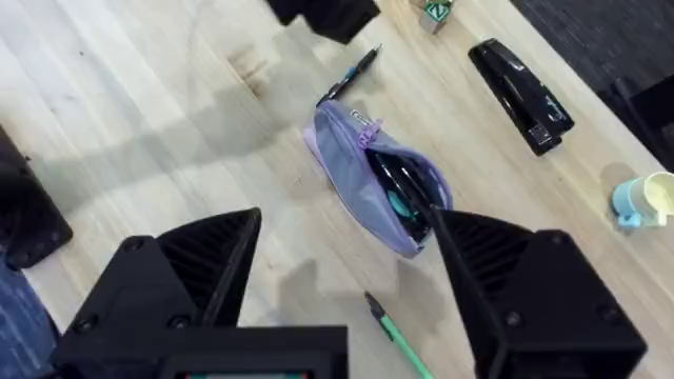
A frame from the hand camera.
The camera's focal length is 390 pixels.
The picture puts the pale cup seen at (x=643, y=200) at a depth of 18.8 in.
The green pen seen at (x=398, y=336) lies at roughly 18.8 in from the camera.
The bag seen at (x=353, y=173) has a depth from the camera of 17.3 in.
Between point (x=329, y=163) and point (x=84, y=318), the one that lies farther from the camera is point (x=329, y=163).
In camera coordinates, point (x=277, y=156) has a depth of 20.5 in.
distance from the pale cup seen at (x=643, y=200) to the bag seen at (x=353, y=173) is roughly 14.4 in
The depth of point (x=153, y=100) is 20.7 in.
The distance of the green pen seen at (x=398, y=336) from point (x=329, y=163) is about 9.1 in.
